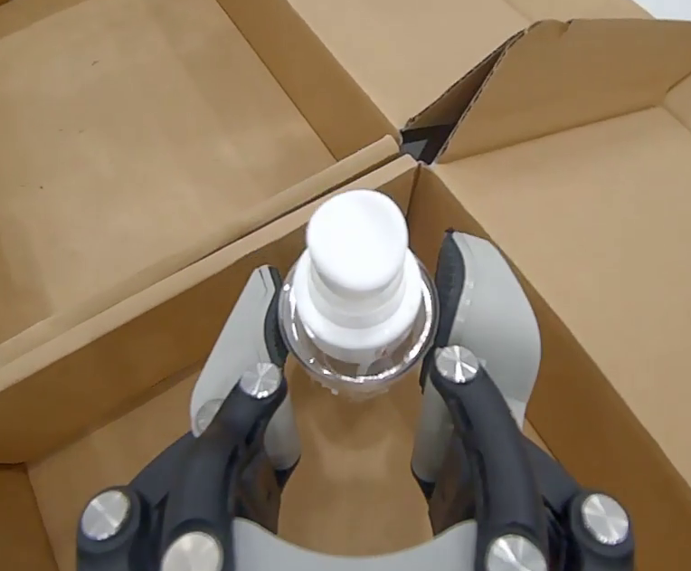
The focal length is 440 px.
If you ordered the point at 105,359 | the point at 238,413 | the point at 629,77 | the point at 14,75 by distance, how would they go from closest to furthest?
the point at 238,413, the point at 105,359, the point at 629,77, the point at 14,75

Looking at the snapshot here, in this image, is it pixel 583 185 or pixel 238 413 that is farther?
pixel 583 185

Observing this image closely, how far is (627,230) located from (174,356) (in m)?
0.204

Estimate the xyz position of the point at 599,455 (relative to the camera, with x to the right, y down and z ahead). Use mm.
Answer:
(97, 67, 161)

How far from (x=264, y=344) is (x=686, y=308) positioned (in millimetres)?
165

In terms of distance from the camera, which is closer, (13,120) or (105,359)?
(105,359)

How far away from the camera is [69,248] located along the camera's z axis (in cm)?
23.8

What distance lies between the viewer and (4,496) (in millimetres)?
176

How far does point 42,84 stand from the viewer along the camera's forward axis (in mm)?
282

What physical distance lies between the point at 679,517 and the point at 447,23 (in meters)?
0.263

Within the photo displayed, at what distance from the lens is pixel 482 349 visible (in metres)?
0.099

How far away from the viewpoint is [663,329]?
5.95 inches

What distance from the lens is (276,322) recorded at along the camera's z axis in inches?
4.30

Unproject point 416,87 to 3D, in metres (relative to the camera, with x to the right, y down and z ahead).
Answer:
(0.031, -0.091, 0.194)

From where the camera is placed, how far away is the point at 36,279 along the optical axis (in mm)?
232

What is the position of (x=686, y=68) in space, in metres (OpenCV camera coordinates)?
(0.210, -0.135, 0.242)

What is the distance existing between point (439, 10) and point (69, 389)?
0.908 ft

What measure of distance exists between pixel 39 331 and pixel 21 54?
0.827 feet

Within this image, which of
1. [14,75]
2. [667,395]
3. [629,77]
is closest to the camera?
[667,395]

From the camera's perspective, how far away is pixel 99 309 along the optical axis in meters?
0.155

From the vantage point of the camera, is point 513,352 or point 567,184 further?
point 567,184

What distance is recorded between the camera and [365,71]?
19.0 centimetres

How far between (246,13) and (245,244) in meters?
0.189
